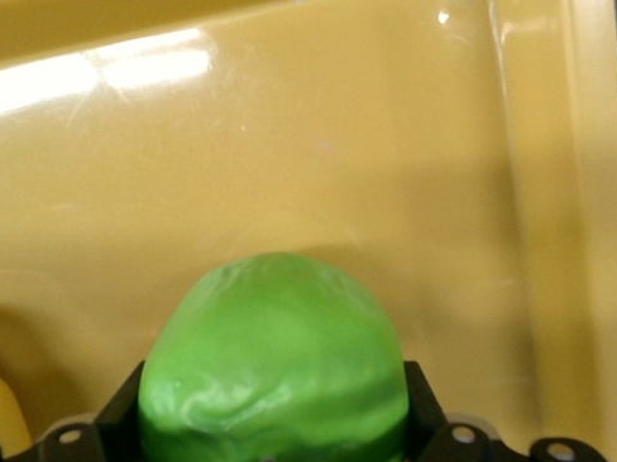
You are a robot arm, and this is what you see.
> checking depth order, the apple near (273, 384) or the tray floor near (338, 135) nearer the camera?
The apple sits closer.
> From the camera's point of view, which is nearer: the point at (615, 237) or the point at (139, 148)?
the point at (615, 237)
> i need the depth for the point at (190, 236)
Roughly is fine.
Estimated at 0.18 m.
> I need to know which is nearer the camera, the point at (214, 261) or the point at (392, 373).
The point at (392, 373) is closer.
> Give the 3D distance separating the apple near (273, 384) and the tray floor near (338, 135). Roughly is fine.
Straight line: 0.09 m.
